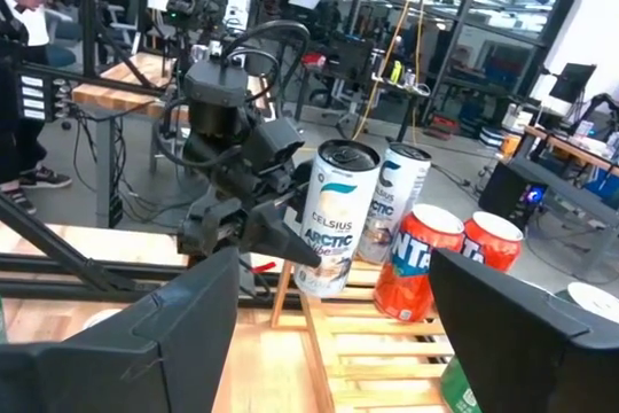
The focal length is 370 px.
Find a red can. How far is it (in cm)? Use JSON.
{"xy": [430, 230], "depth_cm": 36.2}
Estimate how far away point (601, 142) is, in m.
3.02
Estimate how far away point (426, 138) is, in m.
5.22
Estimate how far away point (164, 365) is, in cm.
6.1
